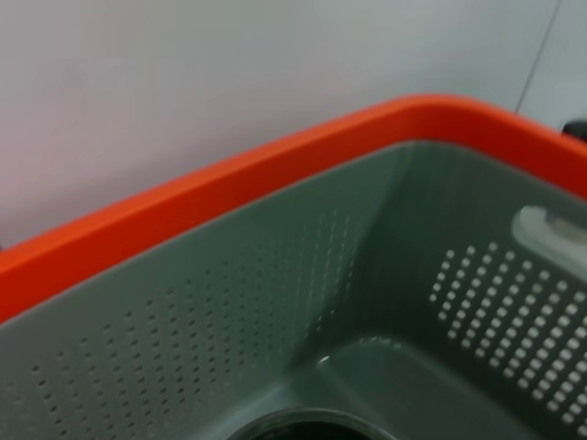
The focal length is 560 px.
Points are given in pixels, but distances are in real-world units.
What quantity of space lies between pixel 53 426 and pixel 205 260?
94 mm

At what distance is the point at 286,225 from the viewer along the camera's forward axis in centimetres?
27.0

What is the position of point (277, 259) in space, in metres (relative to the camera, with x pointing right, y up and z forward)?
(-0.005, -0.018, 0.282)

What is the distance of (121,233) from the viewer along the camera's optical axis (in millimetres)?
206

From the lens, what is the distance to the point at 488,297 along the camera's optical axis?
1.071 feet

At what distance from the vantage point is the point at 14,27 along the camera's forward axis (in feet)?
0.536

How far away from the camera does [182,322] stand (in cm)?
26.0

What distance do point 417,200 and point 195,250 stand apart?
0.137 meters

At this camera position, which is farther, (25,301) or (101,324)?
(101,324)

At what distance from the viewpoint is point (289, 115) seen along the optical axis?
266 millimetres

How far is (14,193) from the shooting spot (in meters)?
0.194

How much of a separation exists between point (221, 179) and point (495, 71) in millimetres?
252

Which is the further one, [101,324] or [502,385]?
[502,385]

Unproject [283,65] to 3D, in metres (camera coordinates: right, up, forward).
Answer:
(-0.002, 0.070, 0.245)

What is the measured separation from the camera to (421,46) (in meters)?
0.311

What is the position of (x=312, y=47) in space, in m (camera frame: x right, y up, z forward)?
(0.011, 0.079, 0.251)

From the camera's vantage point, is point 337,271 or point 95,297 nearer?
point 95,297

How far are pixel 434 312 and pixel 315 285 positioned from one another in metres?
0.087

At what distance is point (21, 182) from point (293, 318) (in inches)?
7.04

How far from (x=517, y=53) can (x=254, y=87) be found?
0.799ft

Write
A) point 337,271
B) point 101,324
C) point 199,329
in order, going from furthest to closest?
point 337,271 > point 199,329 > point 101,324

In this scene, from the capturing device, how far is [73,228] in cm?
19.6

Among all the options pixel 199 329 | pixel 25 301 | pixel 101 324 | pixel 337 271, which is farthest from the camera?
pixel 337 271
